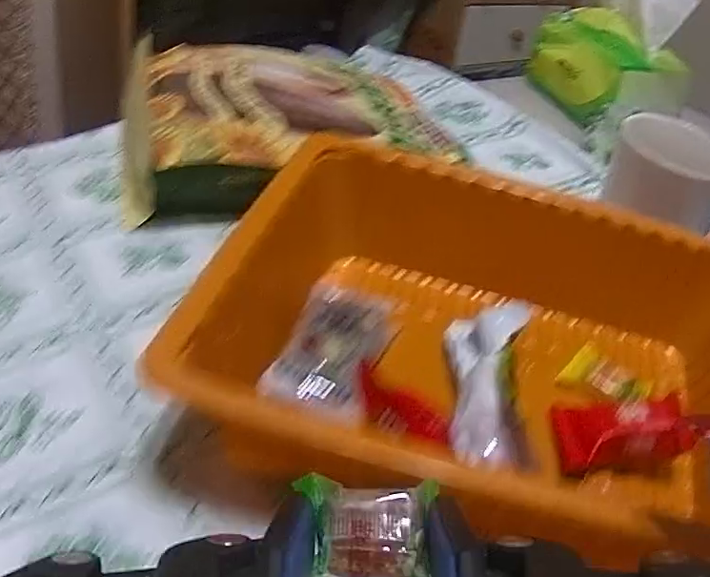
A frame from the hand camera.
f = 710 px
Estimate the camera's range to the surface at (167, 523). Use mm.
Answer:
Around 268 mm.
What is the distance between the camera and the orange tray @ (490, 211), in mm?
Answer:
Roughly 390 mm.
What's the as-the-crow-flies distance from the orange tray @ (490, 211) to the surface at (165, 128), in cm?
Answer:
My estimate is 19.8 cm.
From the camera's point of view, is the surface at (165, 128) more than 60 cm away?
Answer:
no
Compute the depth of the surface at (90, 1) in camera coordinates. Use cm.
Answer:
Depth: 94.7 cm.
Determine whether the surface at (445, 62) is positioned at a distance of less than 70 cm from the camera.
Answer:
no
